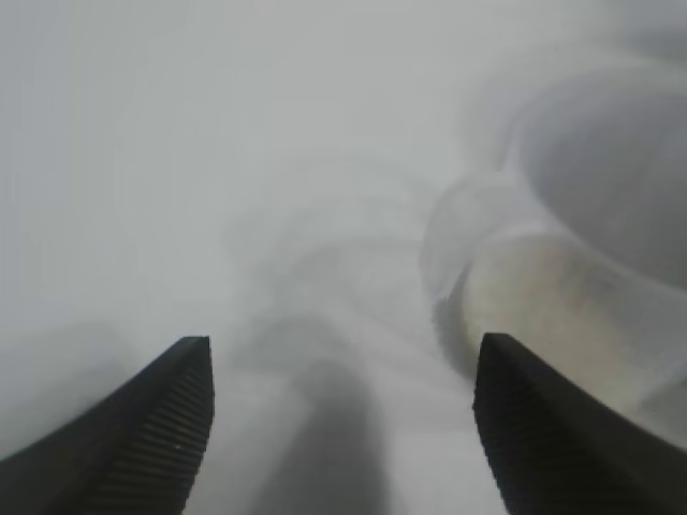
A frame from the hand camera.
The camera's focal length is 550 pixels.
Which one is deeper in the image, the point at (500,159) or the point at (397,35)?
the point at (397,35)
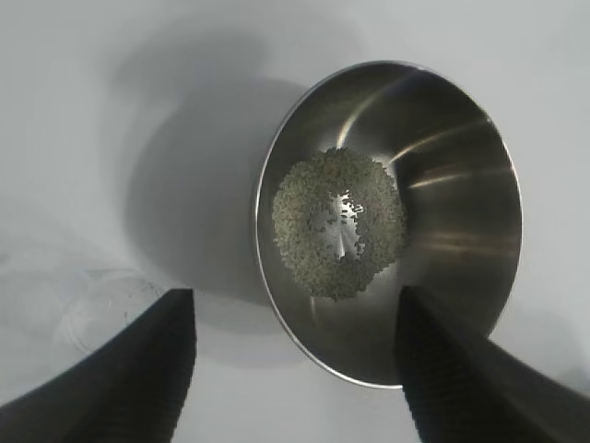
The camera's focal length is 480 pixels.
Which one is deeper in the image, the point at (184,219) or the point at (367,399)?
the point at (367,399)
